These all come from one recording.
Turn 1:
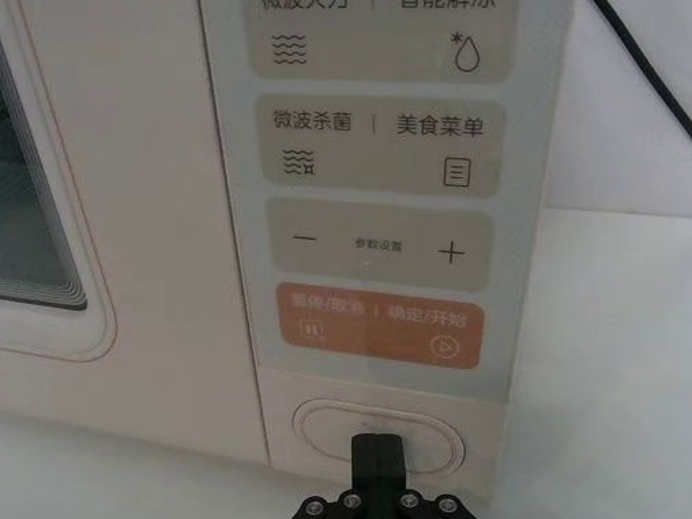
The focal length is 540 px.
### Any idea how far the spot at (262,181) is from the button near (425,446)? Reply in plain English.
The spot at (262,181) and the button near (425,446) sit about 10.0 centimetres from each other.

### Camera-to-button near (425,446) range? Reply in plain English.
The camera depth at the button near (425,446) is 17.3 centimetres.

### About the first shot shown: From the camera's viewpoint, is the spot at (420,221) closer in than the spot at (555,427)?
yes

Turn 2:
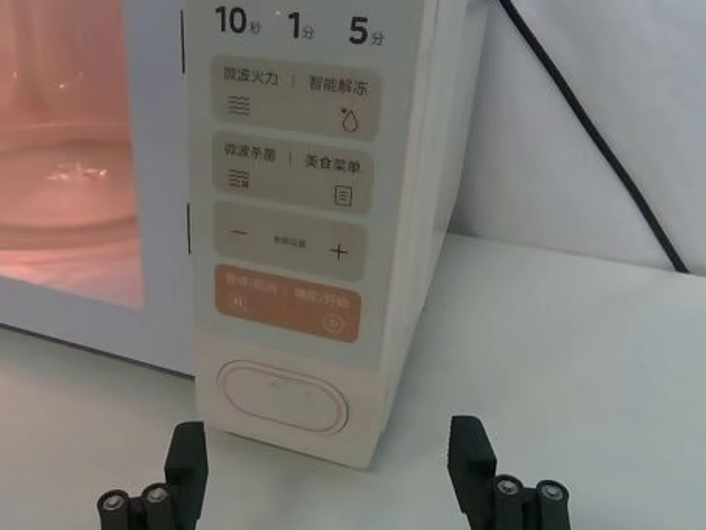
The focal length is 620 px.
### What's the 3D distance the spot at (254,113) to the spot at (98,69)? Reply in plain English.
Taking depth into account, the spot at (254,113) and the spot at (98,69) are 40.6 centimetres apart.

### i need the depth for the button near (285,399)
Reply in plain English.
The z-distance from the camera to the button near (285,399) is 25.9 centimetres.

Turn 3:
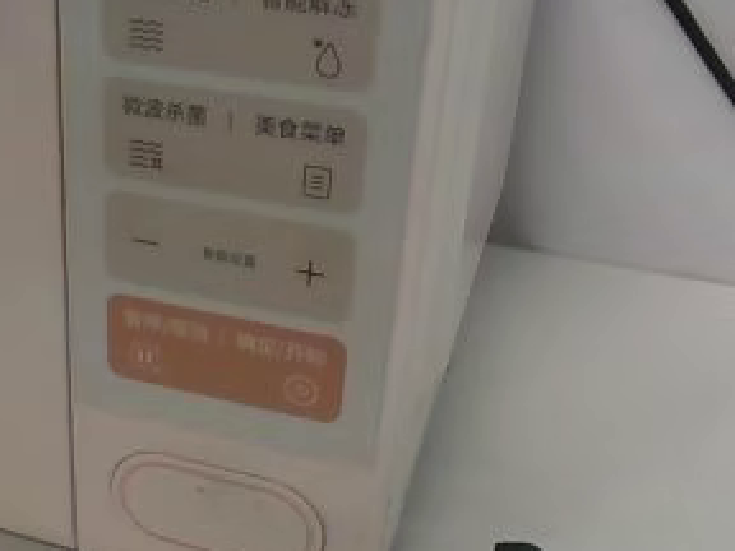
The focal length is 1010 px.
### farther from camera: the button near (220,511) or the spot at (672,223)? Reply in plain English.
Between the button near (220,511) and the spot at (672,223), the object deeper in the scene is the spot at (672,223).

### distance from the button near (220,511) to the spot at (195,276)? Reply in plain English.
The vector from the button near (220,511) to the spot at (195,276) has a length of 6.6 centimetres.

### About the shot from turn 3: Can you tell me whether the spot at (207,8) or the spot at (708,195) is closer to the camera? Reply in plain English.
Of the spot at (207,8) and the spot at (708,195), the camera is closer to the spot at (207,8).

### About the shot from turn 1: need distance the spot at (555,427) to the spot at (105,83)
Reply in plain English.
The real-world distance between the spot at (555,427) and the spot at (105,83) is approximately 21.6 centimetres.

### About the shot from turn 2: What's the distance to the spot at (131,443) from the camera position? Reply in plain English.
From where the picture was taken, the spot at (131,443) is about 28.3 centimetres away.

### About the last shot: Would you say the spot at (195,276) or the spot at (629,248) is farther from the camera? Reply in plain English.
Of the pair the spot at (195,276) and the spot at (629,248), the one farther out is the spot at (629,248).

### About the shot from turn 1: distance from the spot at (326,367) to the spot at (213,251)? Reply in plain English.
Taking depth into account, the spot at (326,367) and the spot at (213,251) are 4.9 centimetres apart.

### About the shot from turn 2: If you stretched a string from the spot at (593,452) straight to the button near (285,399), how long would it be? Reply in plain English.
The button near (285,399) lies at a distance from the spot at (593,452) of about 15.7 centimetres.

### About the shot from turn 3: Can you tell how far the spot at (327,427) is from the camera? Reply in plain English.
Measured from the camera, the spot at (327,427) is 23.8 centimetres away.

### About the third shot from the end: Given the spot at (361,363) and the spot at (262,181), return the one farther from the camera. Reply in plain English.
Comparing how far the spot at (361,363) and the spot at (262,181) are from the camera, the farther is the spot at (361,363).

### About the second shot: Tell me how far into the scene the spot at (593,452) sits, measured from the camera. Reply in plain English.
The photo places the spot at (593,452) at a depth of 31.0 centimetres.

